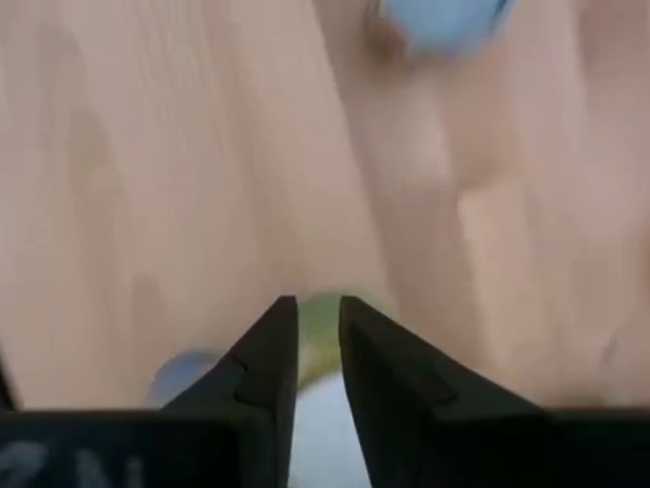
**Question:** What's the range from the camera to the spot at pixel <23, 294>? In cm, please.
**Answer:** around 27.5 cm

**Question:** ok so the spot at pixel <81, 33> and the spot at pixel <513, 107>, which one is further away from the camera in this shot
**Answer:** the spot at pixel <513, 107>

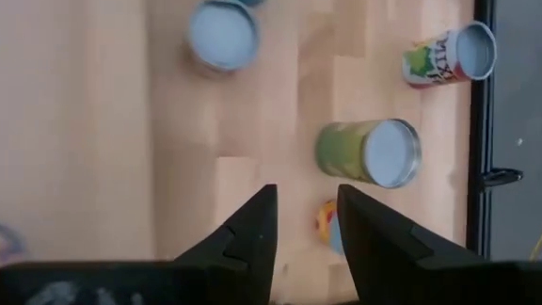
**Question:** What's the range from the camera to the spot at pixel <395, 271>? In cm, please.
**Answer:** around 6.2 cm

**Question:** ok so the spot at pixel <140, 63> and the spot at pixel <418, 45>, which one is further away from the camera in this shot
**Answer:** the spot at pixel <418, 45>

